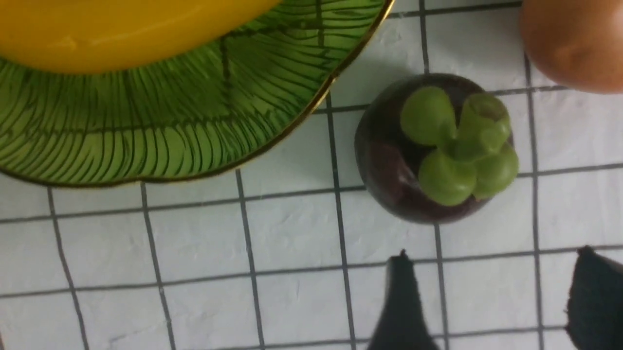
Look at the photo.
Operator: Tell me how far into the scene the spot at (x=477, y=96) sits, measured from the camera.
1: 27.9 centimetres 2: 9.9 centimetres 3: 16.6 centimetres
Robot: 3: 16.6 centimetres
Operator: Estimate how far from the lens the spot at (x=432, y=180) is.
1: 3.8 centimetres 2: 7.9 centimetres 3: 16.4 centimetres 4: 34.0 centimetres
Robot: 3: 16.4 centimetres
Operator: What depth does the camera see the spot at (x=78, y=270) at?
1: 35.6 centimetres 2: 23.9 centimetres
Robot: 2: 23.9 centimetres
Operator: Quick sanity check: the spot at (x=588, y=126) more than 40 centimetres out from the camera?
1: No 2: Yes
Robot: 1: No
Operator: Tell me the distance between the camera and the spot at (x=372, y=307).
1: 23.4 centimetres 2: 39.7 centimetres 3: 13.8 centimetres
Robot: 1: 23.4 centimetres
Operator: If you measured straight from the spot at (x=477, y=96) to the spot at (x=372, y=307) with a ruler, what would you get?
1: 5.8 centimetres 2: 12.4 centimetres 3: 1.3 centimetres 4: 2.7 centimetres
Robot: 2: 12.4 centimetres
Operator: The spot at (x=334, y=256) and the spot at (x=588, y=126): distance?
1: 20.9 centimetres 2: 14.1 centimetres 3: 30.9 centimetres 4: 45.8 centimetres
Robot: 2: 14.1 centimetres
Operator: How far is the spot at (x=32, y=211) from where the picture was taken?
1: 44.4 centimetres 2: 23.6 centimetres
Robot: 2: 23.6 centimetres
